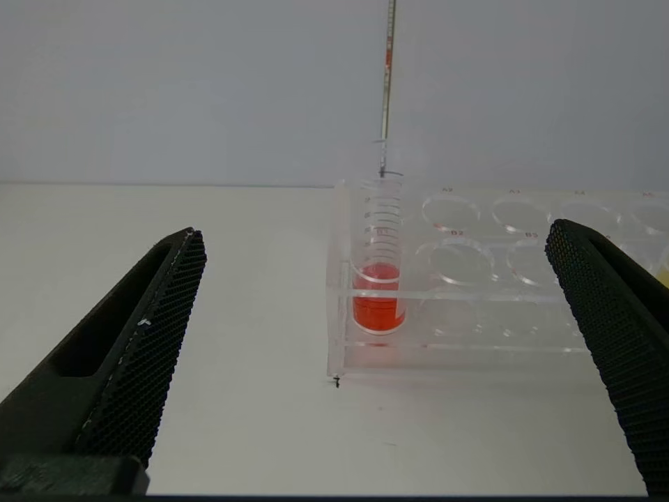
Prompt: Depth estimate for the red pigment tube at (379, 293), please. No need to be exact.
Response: 0.21 m

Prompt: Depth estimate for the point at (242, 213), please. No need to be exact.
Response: 0.35 m

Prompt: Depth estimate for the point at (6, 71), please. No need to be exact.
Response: 0.32 m

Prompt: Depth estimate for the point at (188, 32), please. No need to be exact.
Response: 0.30 m

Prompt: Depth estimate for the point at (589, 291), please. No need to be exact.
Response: 0.10 m

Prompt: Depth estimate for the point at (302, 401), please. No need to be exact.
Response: 0.23 m

